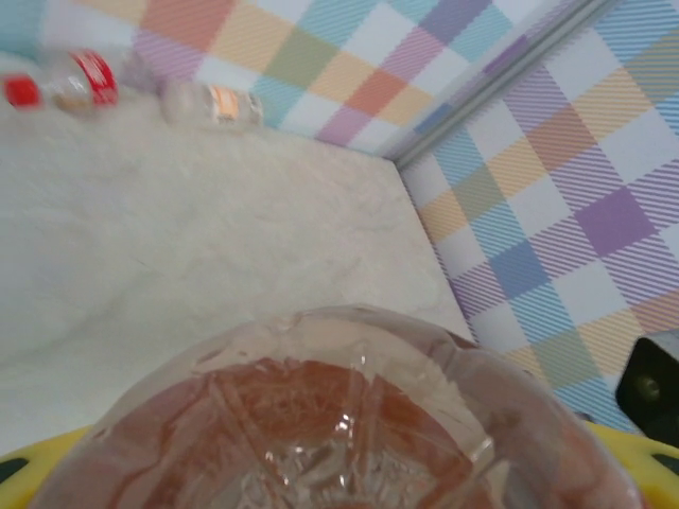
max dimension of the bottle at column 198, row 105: 5.3 inches
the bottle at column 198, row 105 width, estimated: 2.1 inches
